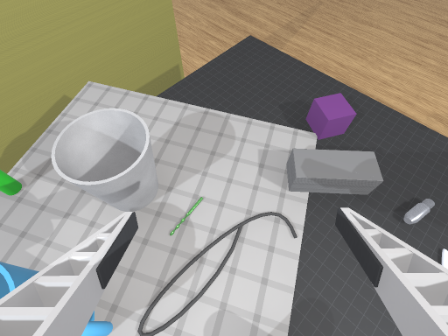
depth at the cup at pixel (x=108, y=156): 28.7 cm
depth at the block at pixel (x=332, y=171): 27.7 cm
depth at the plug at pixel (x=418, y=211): 28.0 cm
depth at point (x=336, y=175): 27.5 cm
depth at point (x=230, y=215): 28.9 cm
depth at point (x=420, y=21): 162.1 cm
